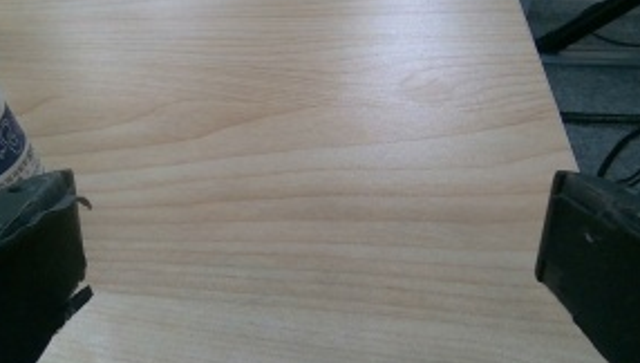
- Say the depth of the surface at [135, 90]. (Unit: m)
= 0.194
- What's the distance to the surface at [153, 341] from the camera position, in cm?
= 12.3
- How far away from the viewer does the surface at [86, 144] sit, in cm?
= 17.3
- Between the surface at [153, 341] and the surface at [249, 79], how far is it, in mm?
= 112
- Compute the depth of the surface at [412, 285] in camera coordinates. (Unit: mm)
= 133
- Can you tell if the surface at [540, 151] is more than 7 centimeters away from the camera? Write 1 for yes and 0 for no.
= 1
